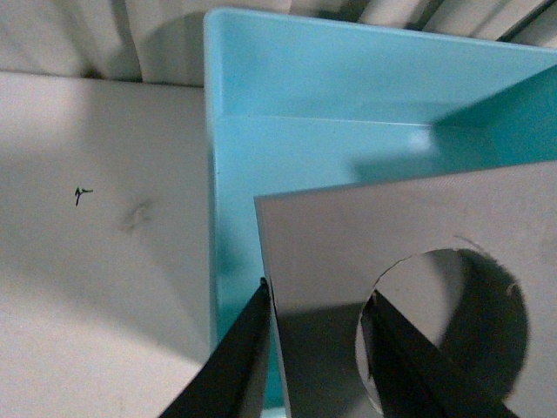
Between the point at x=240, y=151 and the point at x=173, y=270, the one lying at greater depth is the point at x=240, y=151.
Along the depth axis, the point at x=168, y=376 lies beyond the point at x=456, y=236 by 0.136 m.
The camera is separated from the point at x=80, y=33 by 0.258 m.
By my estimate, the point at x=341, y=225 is 0.093 m from the camera.
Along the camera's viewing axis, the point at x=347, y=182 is 0.314 m out.
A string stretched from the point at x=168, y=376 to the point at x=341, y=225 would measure 0.197 m.
